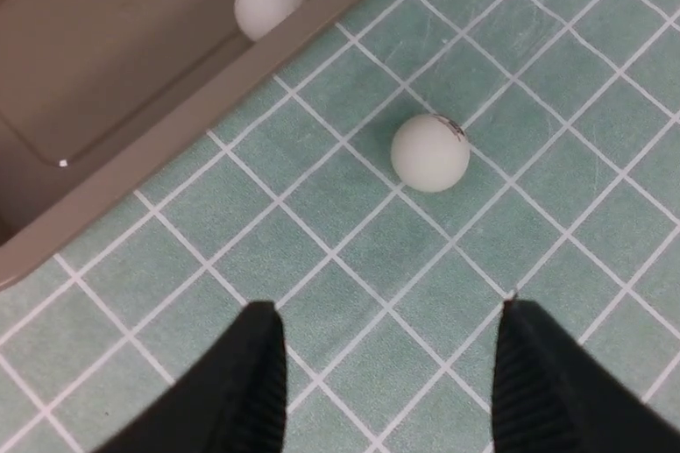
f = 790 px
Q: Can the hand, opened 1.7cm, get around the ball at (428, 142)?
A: No
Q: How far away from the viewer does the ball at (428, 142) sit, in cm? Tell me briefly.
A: 37.8cm, roughly.
